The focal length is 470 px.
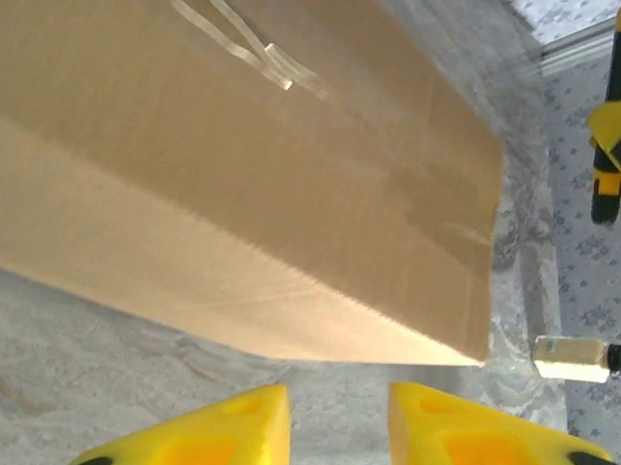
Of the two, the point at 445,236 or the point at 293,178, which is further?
the point at 445,236

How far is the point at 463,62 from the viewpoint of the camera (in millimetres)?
591

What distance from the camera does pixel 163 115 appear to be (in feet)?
0.40

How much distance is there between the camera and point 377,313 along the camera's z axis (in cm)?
17.2

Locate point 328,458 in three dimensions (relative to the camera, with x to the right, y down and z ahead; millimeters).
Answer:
(15, 176, 363)

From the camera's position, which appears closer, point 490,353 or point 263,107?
point 263,107

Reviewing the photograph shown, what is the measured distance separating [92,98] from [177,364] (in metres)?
0.22

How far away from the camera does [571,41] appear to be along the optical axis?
80.3cm

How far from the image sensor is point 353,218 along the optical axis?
16.7 cm

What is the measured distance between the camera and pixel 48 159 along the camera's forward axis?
0.11 meters

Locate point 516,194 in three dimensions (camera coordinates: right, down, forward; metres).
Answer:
(0.292, -0.054, 0.647)

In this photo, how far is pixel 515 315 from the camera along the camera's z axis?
1.965ft

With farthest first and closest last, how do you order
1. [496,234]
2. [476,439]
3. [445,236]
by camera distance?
1. [496,234]
2. [445,236]
3. [476,439]

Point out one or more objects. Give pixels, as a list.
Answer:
- small clear vial (579,357)

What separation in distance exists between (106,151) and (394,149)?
11.4 cm

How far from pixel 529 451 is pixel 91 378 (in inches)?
10.00

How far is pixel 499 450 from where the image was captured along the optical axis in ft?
0.22

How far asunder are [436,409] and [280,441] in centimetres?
2.6
